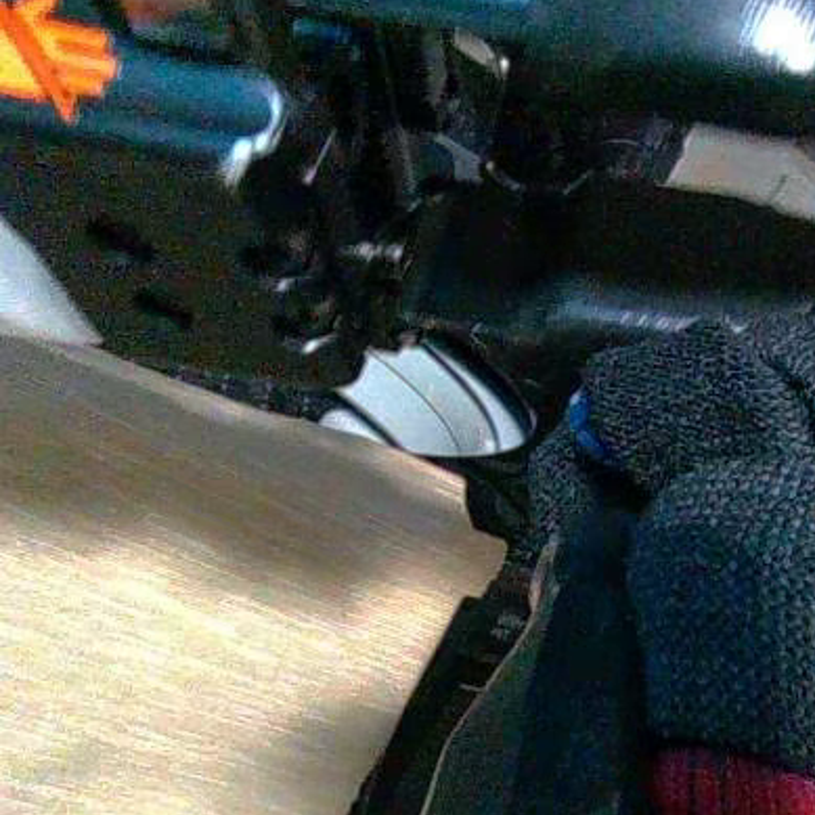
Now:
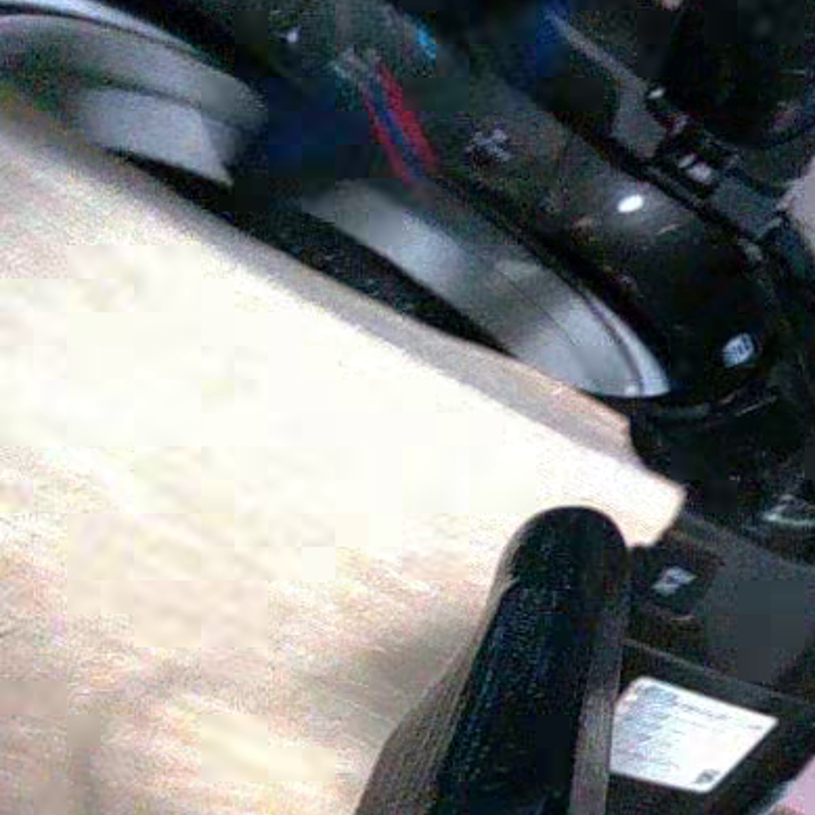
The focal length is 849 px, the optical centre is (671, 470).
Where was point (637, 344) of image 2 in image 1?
[493, 402]
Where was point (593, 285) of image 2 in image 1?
[452, 349]
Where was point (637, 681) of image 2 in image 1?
hidden
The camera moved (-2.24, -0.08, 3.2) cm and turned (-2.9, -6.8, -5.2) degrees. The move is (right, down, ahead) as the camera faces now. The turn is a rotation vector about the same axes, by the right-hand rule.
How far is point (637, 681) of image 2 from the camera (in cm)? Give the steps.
Match in image 1: hidden, so can't triangulate
Estimated depth ~ 32.7 cm
